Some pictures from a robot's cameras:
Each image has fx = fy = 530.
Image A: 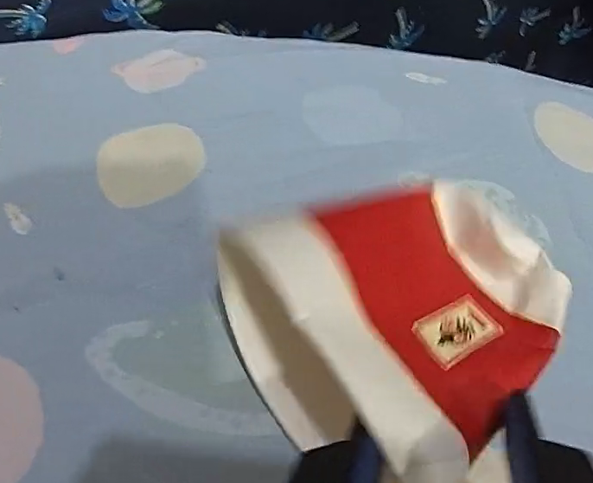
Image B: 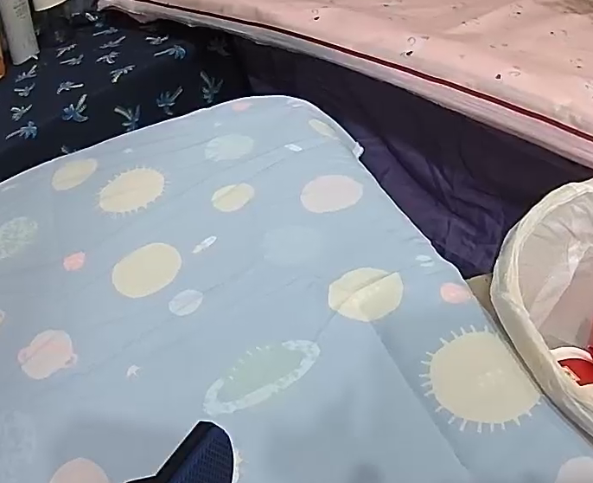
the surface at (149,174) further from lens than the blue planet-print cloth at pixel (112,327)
yes

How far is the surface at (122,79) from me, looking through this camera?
741 millimeters

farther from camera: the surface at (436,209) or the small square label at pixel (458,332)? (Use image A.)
the surface at (436,209)

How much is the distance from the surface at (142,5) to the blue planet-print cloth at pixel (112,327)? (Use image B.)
709 millimeters

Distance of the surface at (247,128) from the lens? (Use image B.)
506 millimeters

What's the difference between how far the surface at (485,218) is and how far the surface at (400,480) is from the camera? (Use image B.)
517 millimeters

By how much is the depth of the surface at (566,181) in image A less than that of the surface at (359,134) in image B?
608 millimeters

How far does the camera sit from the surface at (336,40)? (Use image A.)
421 millimeters

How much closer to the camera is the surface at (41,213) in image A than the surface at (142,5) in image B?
662 millimeters

